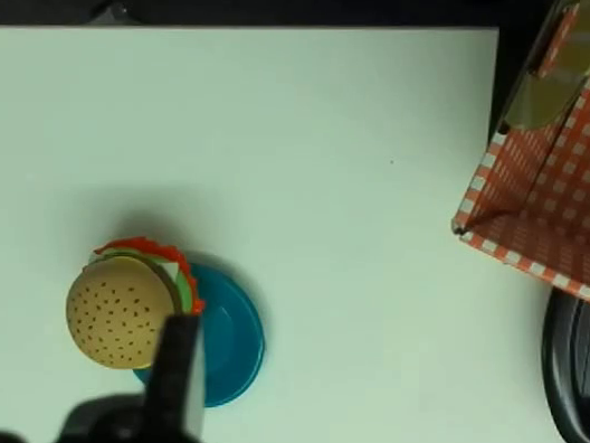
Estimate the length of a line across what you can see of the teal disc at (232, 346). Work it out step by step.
Actual size ~ 8.5 cm
Opposite edges: (225, 270), (237, 397)
Size in the image = sqrt((237 - 225)**2 + (397 - 270)**2) = 128 px
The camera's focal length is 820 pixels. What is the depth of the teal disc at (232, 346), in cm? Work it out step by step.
Depth = focal length * actual size / size in the image = 820 * 8.5 / 128 = 54.5 cm
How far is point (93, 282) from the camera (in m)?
0.475
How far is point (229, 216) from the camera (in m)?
0.513
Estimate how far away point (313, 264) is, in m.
0.507
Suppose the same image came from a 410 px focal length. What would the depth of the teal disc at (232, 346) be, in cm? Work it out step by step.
Depth = focal length * actual size / size in the image = 410 * 8.5 / 128 = 27.2 cm
